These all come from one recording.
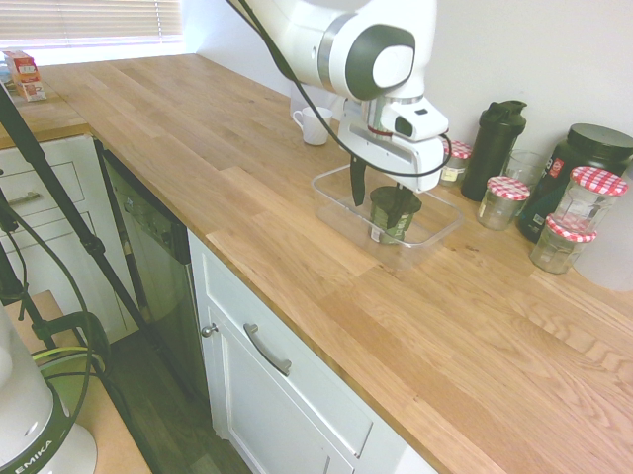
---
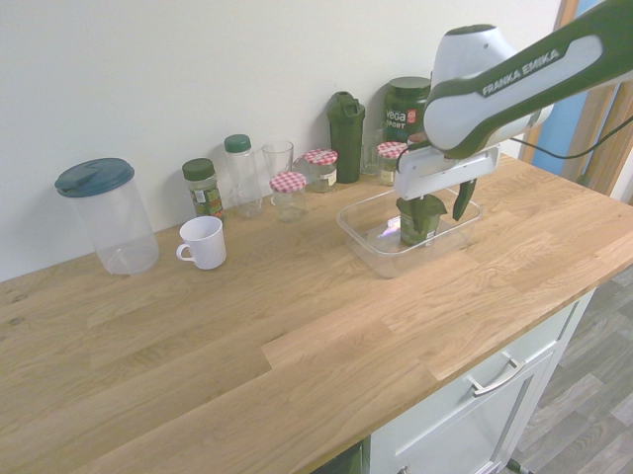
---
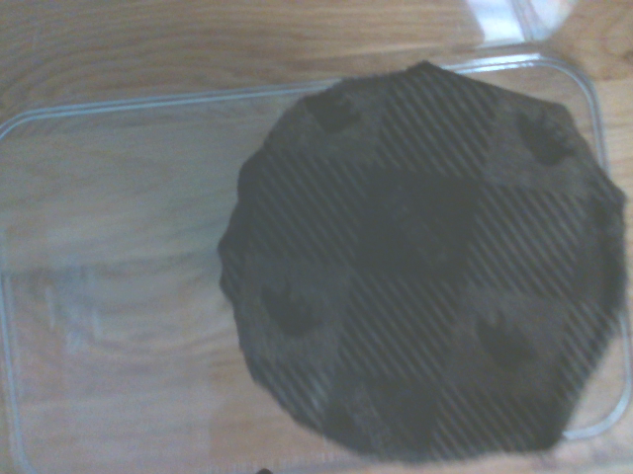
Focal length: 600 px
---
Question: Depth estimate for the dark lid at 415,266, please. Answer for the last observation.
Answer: 17.9 cm

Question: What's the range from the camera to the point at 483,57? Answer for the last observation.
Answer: 25.9 cm

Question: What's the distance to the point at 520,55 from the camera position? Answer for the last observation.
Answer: 26.0 cm

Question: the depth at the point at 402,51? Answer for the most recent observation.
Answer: 26.0 cm

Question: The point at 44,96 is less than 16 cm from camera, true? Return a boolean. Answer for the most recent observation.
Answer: false

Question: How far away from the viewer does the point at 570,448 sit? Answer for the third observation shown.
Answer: 26.8 cm

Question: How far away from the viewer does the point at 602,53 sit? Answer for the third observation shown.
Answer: 26.4 cm

